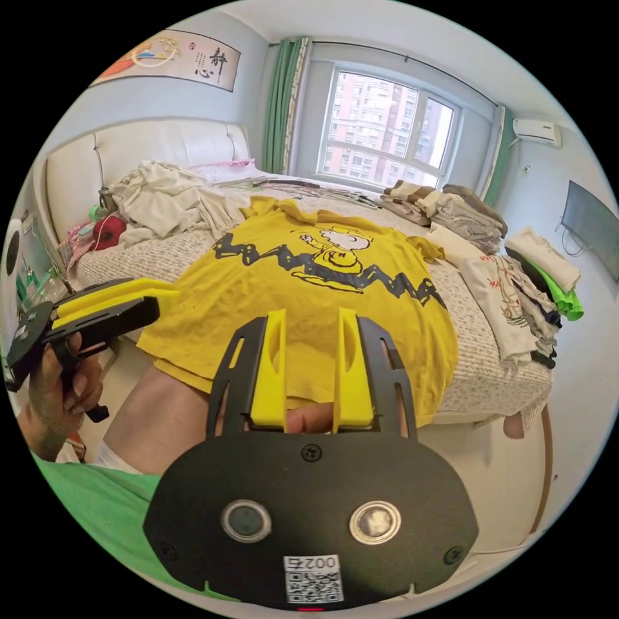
Prompt: At which pixel can you see the yellow shirt, and how far away, in metres?
Response: (x=322, y=284), 0.348 m

Prompt: How far is pixel (x=277, y=237) from where the picture was taken?
Response: about 0.473 m

